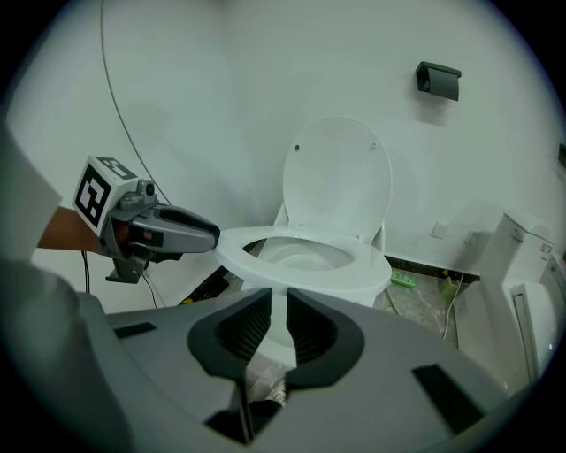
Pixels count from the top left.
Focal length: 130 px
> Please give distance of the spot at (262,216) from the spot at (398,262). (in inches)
43.7
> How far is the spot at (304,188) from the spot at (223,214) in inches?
24.4
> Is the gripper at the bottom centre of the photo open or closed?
Open, with a gap
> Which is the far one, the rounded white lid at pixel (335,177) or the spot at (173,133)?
spot at (173,133)
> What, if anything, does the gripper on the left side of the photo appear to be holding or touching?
The white toilet seat
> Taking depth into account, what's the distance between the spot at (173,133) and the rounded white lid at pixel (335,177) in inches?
31.2
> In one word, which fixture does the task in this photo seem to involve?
Toilet
